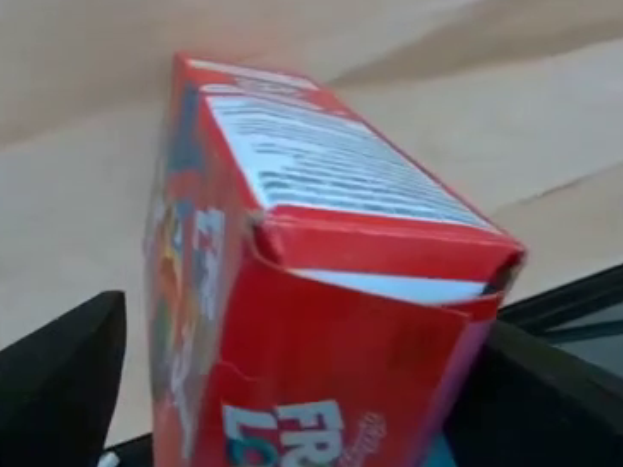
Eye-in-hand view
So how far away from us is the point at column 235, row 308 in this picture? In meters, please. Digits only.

0.069

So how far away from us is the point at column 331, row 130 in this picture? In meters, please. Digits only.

0.113

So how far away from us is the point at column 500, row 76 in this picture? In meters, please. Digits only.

0.210

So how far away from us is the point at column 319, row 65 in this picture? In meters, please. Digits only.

0.188

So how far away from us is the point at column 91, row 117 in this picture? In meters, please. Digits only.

0.173

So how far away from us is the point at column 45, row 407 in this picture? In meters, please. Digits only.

0.065

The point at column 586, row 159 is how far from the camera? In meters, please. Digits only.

0.240

